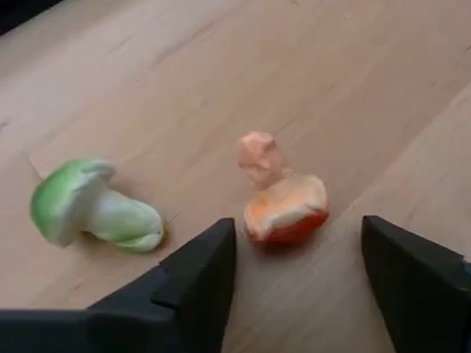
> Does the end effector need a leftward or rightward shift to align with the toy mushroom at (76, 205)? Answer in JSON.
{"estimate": "left"}
